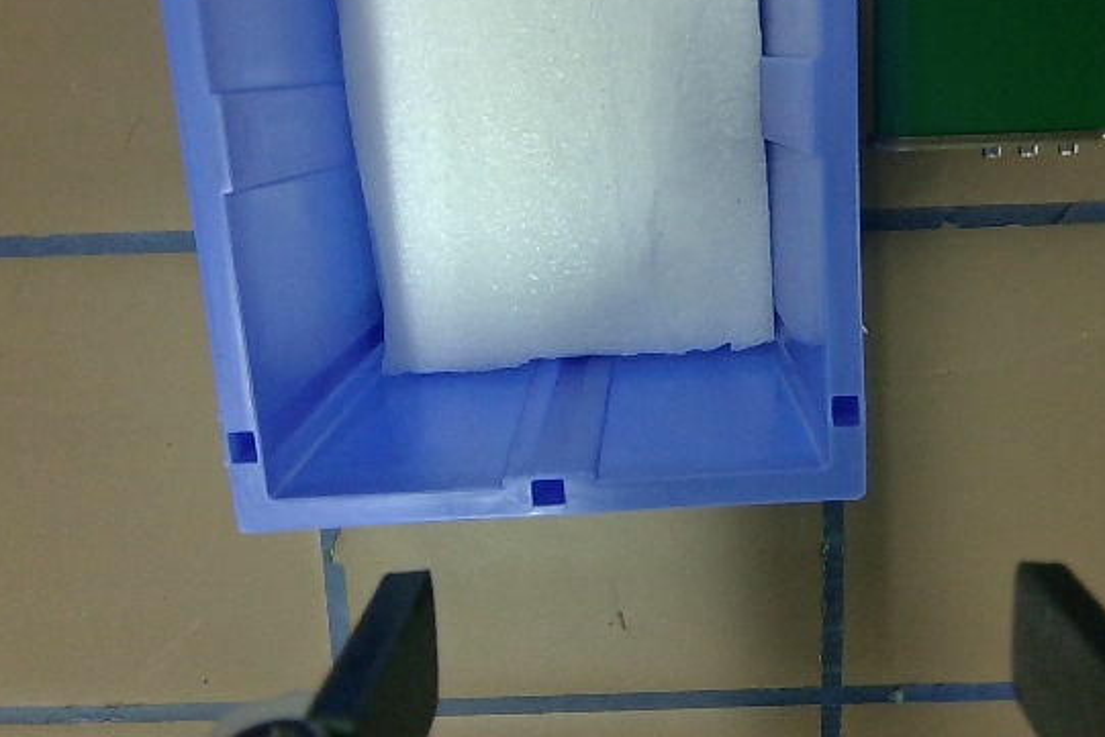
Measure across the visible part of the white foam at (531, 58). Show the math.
True size ≈ 16.6 cm
Edges: (346, 65), (758, 50)
Size in the image = √((758 - 346)² + (65 - 50)²) = 412 px
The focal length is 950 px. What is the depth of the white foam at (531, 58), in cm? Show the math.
Depth = focal length × true size / size in the image = 950 × 16.6 / 412 = 38.3 cm
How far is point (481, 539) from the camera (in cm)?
46.1
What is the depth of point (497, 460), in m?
0.332
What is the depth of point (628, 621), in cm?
47.0
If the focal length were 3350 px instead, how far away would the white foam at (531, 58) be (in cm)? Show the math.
Depth = focal length × true size / size in the image = 3350 × 16.6 / 412 = 135.0 cm
